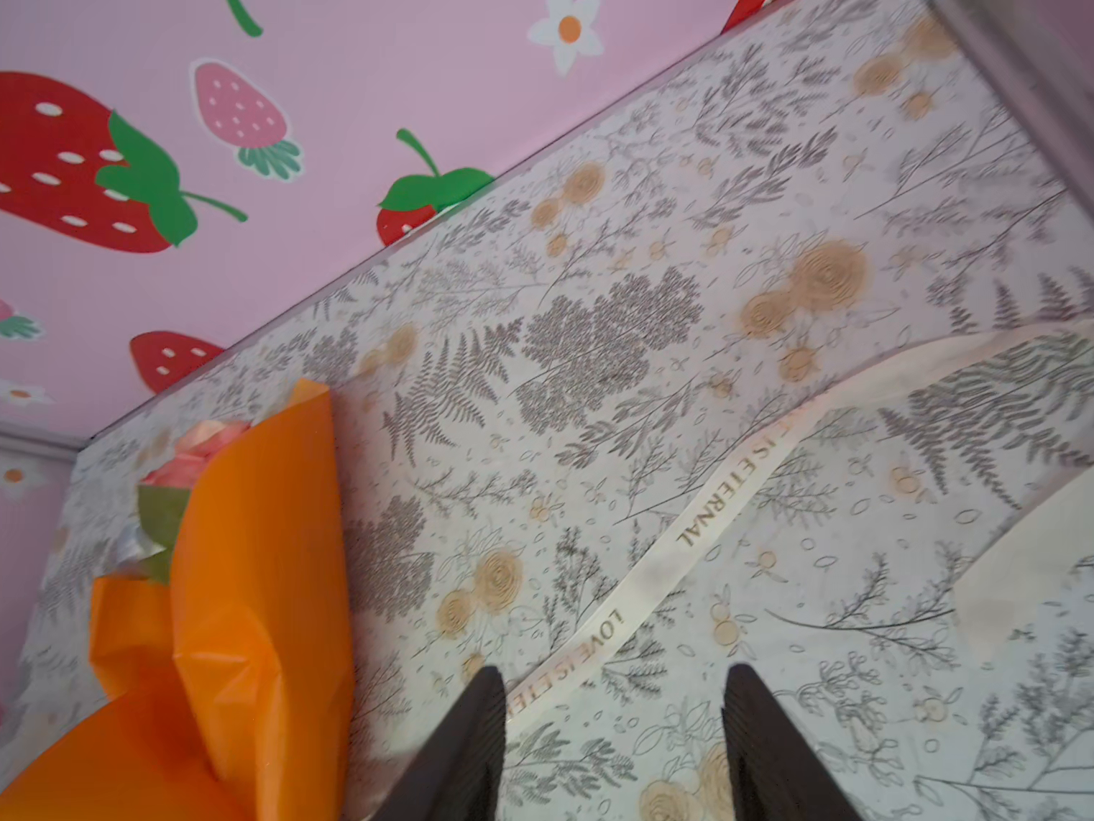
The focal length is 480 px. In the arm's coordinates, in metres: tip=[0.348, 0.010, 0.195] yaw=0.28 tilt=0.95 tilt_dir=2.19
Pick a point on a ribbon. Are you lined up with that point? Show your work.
Ribbon: pixel (686, 534)
Going straight down, the gripper lands at: (759, 662)
Gap right in the picture ~ -0.035 m
Gap up in the picture ~ 0.064 m
Picture right, in the arm's axes = (cos(yaw), sin(yaw)) = (cos(0.28), sin(0.28)) = (0.961, 0.276)
Picture up, in the arm's axes = (-sin(yaw), cos(yaw)) = (-0.276, 0.961)
Move = gap right * picture right + gap up * picture up = -0.035 * (0.961, 0.276) + 0.064 * (-0.276, 0.961) = (-0.051, 0.052) m
New position = tip + move = (0.348, 0.010) + (-0.051, 0.052) = (0.297, 0.062) m
Distance to move = sqrt((-0.051)**2 + 0.052**2) = 0.073 m
Lined up (within 0.02 m)? 0.073 >= 0.02, so no
